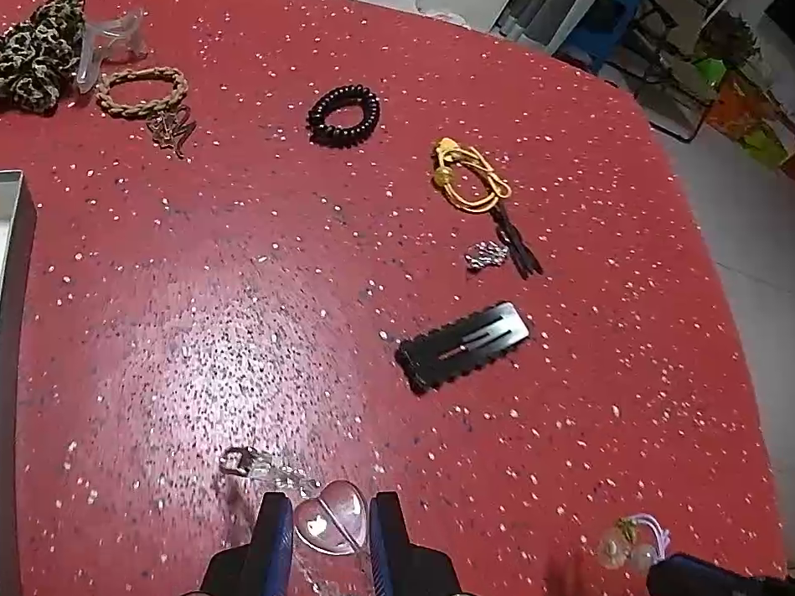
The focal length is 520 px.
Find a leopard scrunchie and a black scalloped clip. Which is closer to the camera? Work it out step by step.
Leopard scrunchie: pixel (25, 54), depth: about 24.0 cm
Black scalloped clip: pixel (465, 348), depth: about 27.3 cm
Compare the depths: 24.0 < 27.3
Closer to the camera: leopard scrunchie
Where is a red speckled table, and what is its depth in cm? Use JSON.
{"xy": [243, 323], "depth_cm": 25.0}
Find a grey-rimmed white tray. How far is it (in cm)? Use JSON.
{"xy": [12, 306], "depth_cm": 20.5}
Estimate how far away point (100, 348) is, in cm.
22.6
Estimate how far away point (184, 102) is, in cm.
29.2
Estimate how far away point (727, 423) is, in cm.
33.5
